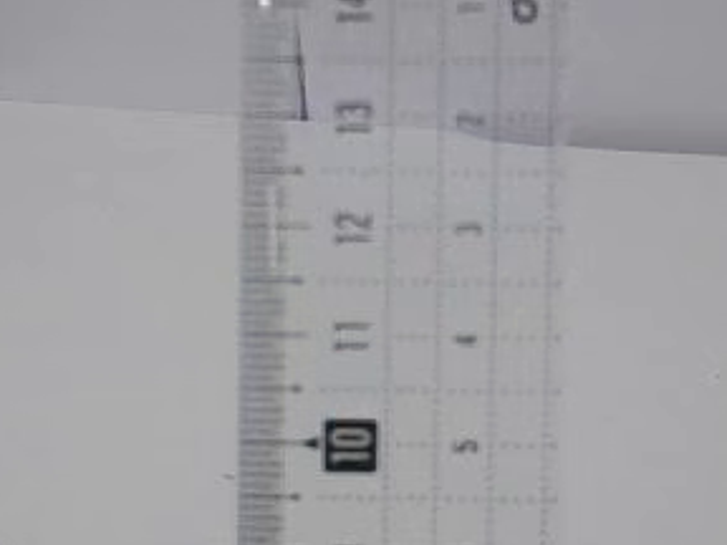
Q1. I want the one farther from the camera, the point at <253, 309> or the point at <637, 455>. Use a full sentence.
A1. Between the point at <253, 309> and the point at <637, 455>, the more distant from the lens is the point at <637, 455>.

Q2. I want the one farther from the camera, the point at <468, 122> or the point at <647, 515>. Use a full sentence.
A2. Between the point at <468, 122> and the point at <647, 515>, the more distant from the lens is the point at <647, 515>.

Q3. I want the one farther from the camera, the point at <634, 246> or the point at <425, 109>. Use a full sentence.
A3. Between the point at <634, 246> and the point at <425, 109>, the more distant from the lens is the point at <634, 246>.

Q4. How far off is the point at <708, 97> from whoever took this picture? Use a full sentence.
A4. Measured from the camera, the point at <708, 97> is 777 mm away.

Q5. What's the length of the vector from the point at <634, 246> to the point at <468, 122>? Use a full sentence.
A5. The direct distance between the point at <634, 246> and the point at <468, 122> works out to 530 mm.

